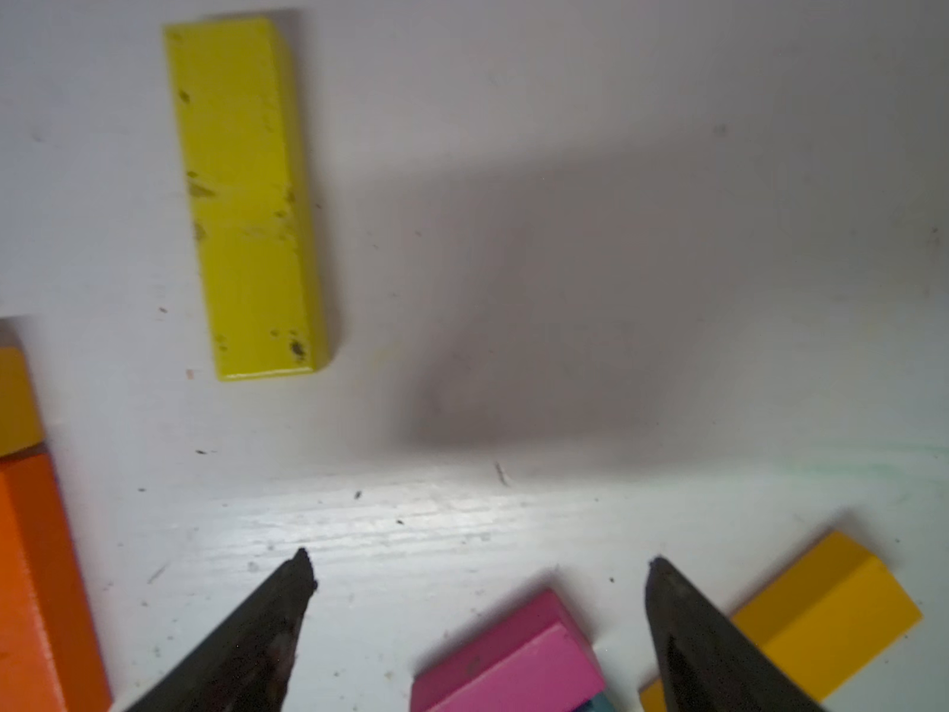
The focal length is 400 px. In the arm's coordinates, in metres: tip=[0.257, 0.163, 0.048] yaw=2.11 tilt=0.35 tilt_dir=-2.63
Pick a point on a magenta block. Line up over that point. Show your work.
Magenta block: at (526, 666)
Where the gripper would land: (467, 499)
Error right in the picture ≈ 0.019 m
Error up in the picture ≈ -0.046 m
Picture right, in the arm's axes = (cos(yaw), sin(yaw)) = (cos(2.11), sin(2.11)) = (-0.513, 0.858)
Picture up, in the arm's axes = (-sin(yaw), cos(yaw)) = (-0.858, -0.513)
Move = error right × picture right + error up × picture up = 0.019 × (-0.513, 0.858) + (-0.046) × (-0.858, -0.513) = (0.030, 0.040) m
Target = tip + move = (0.257, 0.163) + (0.030, 0.040) = (0.287, 0.203) m
Length of the move = √(0.030² + 0.040²) = 0.050 m
Lined up already (within 0.02 m)? 0.050 ≥ 0.02, so no
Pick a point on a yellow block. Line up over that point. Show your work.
Yellow block: at (834, 609)
Where the gripper would land: (467, 499)
Error right in the picture ≈ 0.117 m
Error up in the picture ≈ -0.028 m
Picture right, in the arm's axes = (cos(yaw), sin(yaw)) = (cos(2.11), sin(2.11)) = (-0.513, 0.858)
Picture up, in the arm's axes = (-sin(yaw), cos(yaw)) = (-0.858, -0.513)
Move = error right × picture right + error up × picture up = 0.117 × (-0.513, 0.858) + (-0.028) × (-0.858, -0.513) = (-0.036, 0.115) m
Target = tip + move = (0.257, 0.163) + (-0.036, 0.115) = (0.221, 0.278) m
Length of the move = √((-0.036)² + 0.115²) = 0.121 m
Lined up already (within 0.02 m)? 0.121 ≥ 0.02, so no
